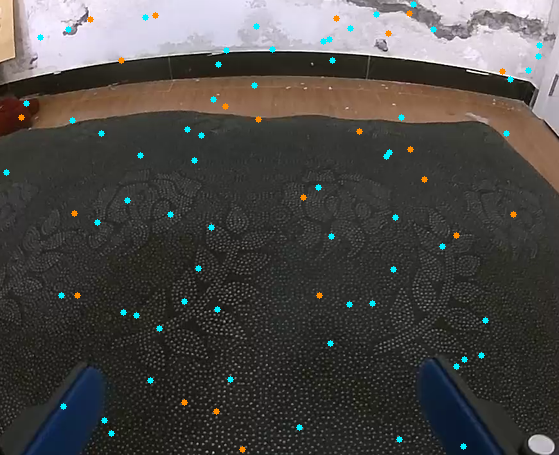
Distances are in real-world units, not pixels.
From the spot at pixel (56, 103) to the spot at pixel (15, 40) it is 0.37 m.
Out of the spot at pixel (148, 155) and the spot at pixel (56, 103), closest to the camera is the spot at pixel (148, 155).
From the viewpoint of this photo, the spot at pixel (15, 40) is 1.26 m away.
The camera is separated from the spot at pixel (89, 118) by 1.30 m.
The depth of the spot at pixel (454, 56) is 1.41 m.
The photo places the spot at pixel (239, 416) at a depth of 0.20 m.
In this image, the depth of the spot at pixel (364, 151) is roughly 0.37 m.
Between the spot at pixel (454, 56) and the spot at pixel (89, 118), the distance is 1.46 m.
